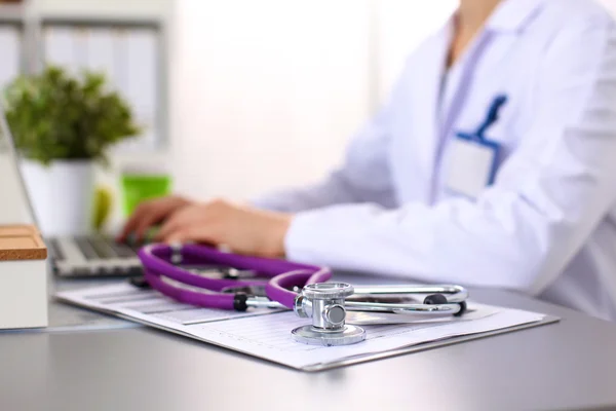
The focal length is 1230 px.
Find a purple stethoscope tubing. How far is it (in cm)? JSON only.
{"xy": [215, 287], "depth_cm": 88.8}
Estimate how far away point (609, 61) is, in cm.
119.7
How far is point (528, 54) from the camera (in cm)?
132.6
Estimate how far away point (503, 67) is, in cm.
137.9
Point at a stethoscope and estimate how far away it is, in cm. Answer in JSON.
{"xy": [283, 290], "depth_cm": 81.0}
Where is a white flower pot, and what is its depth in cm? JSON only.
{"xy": [61, 195], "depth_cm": 165.5}
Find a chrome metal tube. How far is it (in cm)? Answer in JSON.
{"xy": [415, 289], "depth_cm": 81.4}
